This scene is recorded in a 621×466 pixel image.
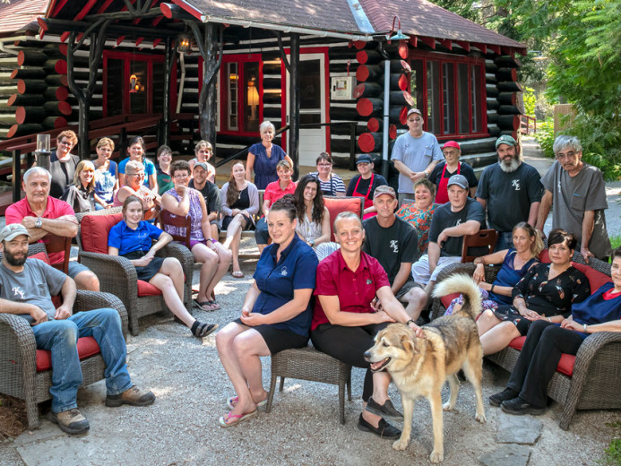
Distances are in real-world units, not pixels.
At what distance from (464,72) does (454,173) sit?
8.09m

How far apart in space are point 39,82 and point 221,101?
3.74m

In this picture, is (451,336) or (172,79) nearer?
(451,336)

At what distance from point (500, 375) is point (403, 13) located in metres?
9.57

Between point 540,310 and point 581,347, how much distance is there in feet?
2.48

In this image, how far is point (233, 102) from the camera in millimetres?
15731

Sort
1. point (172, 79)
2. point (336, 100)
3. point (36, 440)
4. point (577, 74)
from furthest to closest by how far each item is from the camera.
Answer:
point (172, 79)
point (336, 100)
point (577, 74)
point (36, 440)

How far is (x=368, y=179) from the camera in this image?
8488 millimetres

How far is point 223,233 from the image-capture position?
339 inches

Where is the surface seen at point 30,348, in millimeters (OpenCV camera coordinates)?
(-1731, 713, 4465)

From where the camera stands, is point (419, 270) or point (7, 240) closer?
point (7, 240)

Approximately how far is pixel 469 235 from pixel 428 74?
8747mm

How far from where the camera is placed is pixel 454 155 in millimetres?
8067

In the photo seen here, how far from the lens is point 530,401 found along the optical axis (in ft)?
15.9

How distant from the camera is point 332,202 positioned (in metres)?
7.79

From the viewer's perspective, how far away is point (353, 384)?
5.43 metres

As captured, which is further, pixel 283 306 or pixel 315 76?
pixel 315 76

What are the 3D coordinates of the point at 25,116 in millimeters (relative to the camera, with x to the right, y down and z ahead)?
(-5470, -2228, 13843)

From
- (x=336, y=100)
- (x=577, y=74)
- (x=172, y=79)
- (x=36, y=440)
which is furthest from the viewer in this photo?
(x=172, y=79)

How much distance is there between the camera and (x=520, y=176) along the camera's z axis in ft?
23.0

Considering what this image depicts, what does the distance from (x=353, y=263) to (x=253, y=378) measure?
1.02 meters

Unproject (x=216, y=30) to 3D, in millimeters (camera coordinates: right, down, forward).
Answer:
(-1368, -2953, 10471)

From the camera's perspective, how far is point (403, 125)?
41.8ft
